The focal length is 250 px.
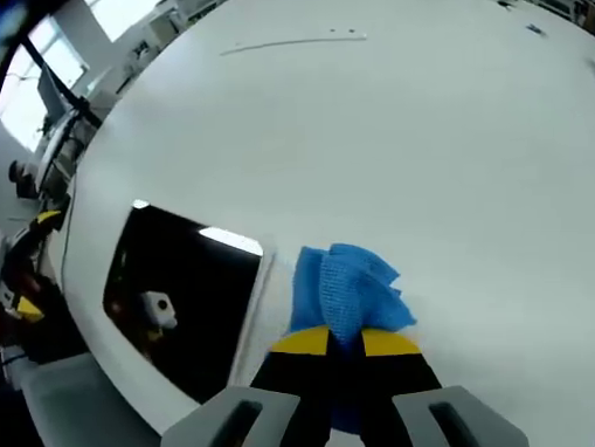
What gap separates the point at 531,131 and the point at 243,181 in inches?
12.29

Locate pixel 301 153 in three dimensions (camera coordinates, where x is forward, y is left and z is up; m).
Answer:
(0.229, -0.002, 0.066)

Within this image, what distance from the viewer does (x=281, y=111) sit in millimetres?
263

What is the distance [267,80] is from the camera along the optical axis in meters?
0.30

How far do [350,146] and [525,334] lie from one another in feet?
0.73

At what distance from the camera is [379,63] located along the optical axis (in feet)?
0.83

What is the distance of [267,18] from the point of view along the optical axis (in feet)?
1.43

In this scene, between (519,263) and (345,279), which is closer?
(345,279)

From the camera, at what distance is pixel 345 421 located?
8.5 cm

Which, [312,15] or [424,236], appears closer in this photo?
[424,236]

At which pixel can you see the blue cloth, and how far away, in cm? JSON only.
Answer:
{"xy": [346, 290], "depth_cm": 10.2}

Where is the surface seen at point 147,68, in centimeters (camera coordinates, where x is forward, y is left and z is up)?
(60.0, 53.1, 50.6)

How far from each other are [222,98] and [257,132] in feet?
0.39

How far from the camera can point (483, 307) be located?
5.17 inches

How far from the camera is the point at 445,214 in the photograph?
16.5cm

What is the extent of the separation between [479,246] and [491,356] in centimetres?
8.5

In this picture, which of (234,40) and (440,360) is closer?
(440,360)

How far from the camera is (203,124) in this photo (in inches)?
11.92
